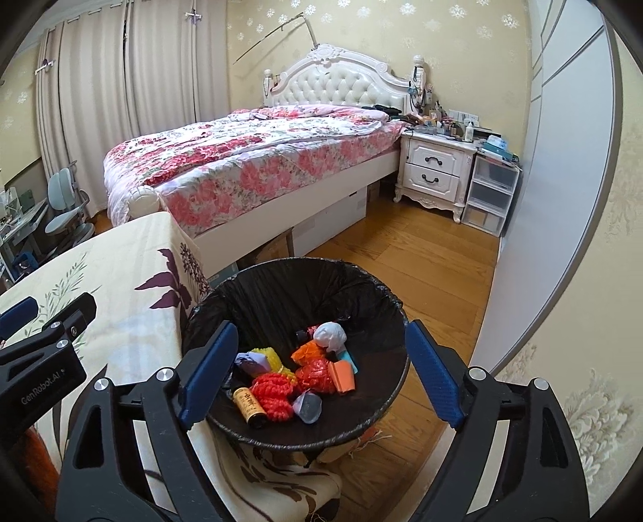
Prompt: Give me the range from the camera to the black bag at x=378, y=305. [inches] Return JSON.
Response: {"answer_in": 12.7}

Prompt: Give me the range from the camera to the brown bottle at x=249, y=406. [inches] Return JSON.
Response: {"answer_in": 8.8}

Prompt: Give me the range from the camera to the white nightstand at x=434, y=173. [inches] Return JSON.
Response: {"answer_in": 58.8}

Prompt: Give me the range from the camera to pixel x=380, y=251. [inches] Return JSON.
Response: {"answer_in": 52.1}

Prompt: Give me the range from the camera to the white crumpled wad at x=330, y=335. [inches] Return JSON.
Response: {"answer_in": 13.3}

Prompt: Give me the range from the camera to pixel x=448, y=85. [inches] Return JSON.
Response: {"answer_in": 55.6}

